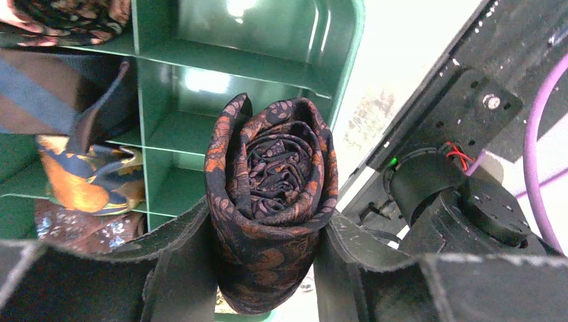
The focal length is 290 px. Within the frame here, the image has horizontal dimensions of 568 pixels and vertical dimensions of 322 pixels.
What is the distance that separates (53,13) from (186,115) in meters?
0.10

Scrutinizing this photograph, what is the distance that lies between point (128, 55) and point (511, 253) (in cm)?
23.6

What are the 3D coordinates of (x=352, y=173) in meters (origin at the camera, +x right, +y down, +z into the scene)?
(0.071, 0.011, 0.295)

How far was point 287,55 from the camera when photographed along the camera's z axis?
230mm

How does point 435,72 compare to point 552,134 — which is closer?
point 435,72

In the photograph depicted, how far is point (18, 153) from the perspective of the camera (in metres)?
0.23

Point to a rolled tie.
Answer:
(271, 168)

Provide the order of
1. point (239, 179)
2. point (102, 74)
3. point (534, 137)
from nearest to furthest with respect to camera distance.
1. point (239, 179)
2. point (102, 74)
3. point (534, 137)

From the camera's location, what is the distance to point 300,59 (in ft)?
0.76

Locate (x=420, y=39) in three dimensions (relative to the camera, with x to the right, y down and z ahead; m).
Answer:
(0.108, -0.097, 0.226)

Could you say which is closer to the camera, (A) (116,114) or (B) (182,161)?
(A) (116,114)

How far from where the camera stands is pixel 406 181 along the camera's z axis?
0.816 feet

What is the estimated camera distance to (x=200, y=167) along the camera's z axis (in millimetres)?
273

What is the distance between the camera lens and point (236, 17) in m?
0.21

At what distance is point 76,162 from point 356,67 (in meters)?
0.22

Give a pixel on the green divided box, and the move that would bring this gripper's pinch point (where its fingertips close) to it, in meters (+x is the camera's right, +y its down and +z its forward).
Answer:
(221, 60), offset (-0.035, -0.085, 0.041)

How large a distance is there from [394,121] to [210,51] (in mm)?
169

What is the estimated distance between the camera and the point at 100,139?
186 mm

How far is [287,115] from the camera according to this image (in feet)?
0.41
